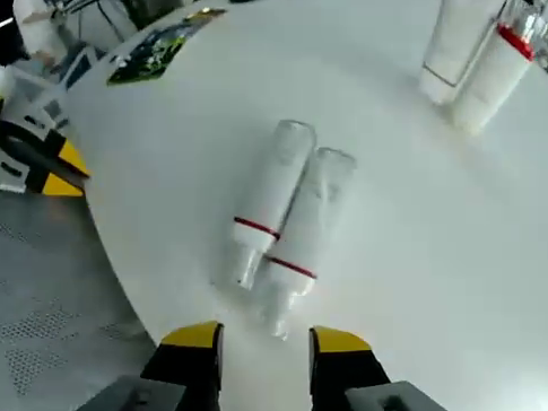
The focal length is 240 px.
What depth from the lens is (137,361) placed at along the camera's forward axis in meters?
0.135

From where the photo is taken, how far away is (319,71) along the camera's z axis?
0.736 feet

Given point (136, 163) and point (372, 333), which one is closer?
point (372, 333)

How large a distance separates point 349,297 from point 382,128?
0.482 feet

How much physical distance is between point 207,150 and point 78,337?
203 mm

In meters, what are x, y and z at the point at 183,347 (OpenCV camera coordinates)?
(-0.033, 0.052, 0.072)

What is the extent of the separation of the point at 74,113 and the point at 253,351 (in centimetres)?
40.5

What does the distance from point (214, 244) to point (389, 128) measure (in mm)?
180

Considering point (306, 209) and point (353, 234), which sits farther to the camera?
point (353, 234)

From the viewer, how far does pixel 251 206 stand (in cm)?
14.4

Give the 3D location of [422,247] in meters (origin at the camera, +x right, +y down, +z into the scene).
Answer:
(0.112, 0.030, 0.153)

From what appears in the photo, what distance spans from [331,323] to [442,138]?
0.198 m

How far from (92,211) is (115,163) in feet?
0.183

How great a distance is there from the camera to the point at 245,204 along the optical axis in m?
0.147

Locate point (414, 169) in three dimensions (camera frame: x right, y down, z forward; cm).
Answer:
(11.8, -3.1, 17.6)

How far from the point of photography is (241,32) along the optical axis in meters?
0.269

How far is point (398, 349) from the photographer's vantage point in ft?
0.424

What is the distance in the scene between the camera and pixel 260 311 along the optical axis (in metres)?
0.148

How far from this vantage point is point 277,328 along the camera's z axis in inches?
5.53

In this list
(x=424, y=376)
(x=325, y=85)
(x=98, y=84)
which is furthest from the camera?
(x=98, y=84)

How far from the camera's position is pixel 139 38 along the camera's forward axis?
1.025ft

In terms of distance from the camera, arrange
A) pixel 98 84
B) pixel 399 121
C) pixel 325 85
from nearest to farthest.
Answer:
1. pixel 399 121
2. pixel 325 85
3. pixel 98 84

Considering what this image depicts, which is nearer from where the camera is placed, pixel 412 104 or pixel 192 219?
pixel 192 219
